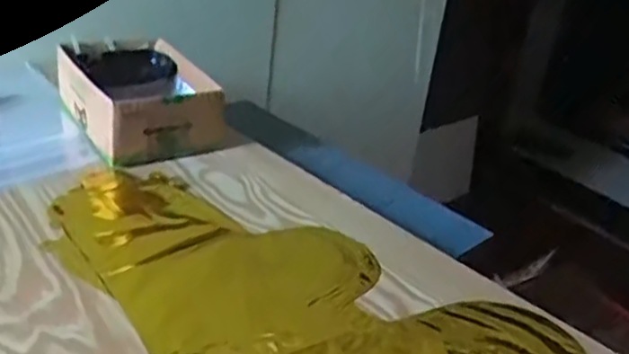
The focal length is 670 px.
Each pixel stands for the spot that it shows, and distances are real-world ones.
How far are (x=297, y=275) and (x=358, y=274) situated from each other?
5.1cm

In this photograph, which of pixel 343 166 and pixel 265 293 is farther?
pixel 343 166

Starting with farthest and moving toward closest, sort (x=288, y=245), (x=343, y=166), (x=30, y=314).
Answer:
1. (x=343, y=166)
2. (x=288, y=245)
3. (x=30, y=314)

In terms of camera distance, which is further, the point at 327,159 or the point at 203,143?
the point at 327,159

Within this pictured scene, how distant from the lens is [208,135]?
2.375 ft

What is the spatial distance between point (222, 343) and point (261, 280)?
72mm

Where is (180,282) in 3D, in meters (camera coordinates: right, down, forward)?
(-0.108, 0.085, 0.536)

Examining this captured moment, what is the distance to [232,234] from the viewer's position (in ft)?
1.930

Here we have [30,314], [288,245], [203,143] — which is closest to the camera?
[30,314]

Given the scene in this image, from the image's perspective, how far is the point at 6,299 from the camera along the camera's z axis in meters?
0.489

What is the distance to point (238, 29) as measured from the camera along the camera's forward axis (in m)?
1.202

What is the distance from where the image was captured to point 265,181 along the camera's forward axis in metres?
0.688

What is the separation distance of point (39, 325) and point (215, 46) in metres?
0.837

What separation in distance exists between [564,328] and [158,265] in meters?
0.330

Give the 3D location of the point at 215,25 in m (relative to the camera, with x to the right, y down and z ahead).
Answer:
(-0.180, -0.275, 1.210)

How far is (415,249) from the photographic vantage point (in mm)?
616

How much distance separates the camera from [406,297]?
53.9 cm

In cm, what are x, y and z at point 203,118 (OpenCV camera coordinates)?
(-11.8, -6.3, 71.2)

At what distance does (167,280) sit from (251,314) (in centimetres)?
8.1

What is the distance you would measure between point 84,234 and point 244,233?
0.137m

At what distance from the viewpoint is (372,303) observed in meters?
0.530

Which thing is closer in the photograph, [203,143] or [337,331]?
[337,331]

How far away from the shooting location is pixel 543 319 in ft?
1.736
